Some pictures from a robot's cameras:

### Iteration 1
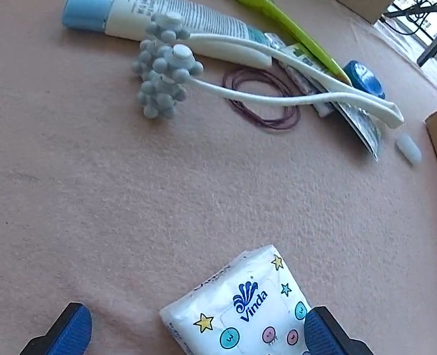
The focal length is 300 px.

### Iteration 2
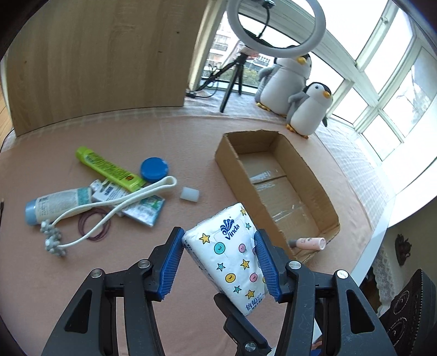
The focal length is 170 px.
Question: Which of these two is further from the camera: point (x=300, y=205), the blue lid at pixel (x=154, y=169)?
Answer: point (x=300, y=205)

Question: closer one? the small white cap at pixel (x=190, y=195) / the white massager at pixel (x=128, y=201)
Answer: the white massager

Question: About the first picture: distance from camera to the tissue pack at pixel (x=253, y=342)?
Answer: 4.0 inches

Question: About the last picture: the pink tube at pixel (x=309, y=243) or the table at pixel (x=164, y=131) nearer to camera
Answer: the pink tube

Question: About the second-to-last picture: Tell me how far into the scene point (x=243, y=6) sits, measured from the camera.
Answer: 9.9 inches

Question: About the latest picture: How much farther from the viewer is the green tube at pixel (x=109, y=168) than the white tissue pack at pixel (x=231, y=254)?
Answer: 5.6 inches

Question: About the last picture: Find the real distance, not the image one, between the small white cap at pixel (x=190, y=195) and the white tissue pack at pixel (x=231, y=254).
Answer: 7.1 inches

